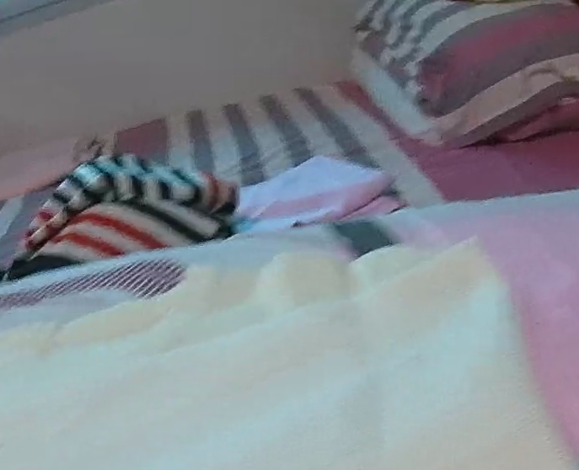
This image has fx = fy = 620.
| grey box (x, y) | Not in view. |
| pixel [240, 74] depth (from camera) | 174.9 cm. |
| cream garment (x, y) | [131, 426] |
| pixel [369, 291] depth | 27.1 cm. |
